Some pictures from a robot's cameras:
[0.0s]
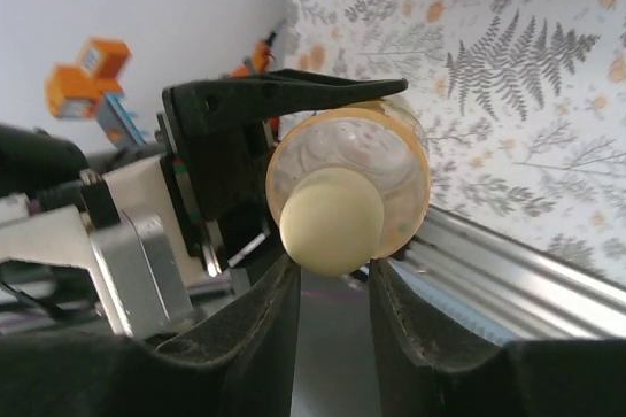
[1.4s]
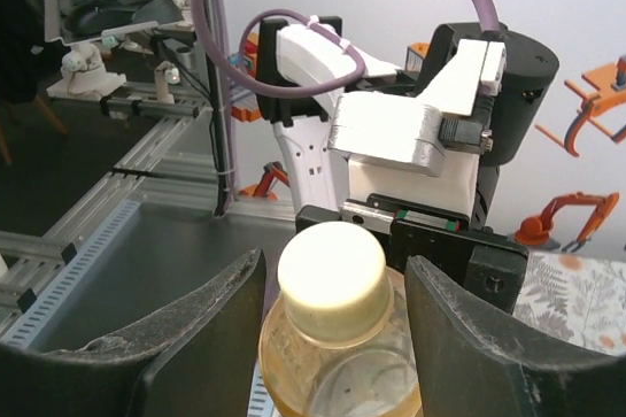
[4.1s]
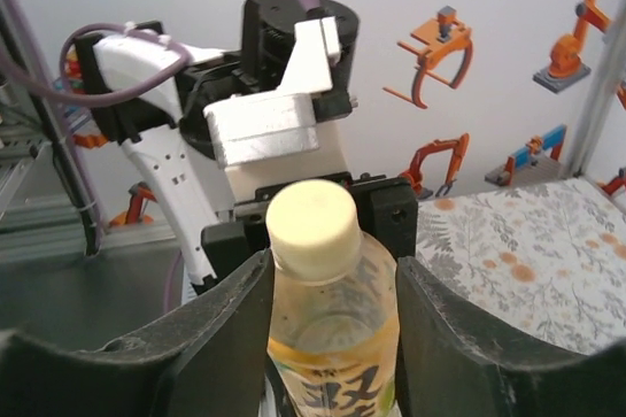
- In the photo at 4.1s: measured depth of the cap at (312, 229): 5.5 inches
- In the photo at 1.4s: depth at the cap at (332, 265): 4.8 inches
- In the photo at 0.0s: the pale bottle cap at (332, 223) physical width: 1.2 inches
